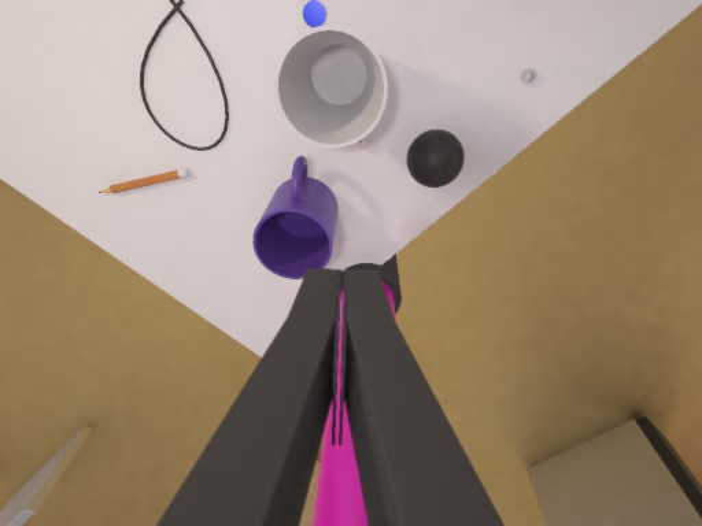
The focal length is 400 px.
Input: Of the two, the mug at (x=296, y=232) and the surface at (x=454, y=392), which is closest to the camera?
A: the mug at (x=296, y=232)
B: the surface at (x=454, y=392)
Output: A
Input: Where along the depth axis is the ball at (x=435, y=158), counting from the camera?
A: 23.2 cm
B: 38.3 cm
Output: B
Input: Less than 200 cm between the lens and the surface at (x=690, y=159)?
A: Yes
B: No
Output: A
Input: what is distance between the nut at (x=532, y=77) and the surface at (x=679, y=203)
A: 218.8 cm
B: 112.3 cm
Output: B
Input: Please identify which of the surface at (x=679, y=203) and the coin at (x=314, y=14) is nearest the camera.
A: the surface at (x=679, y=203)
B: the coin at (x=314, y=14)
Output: B
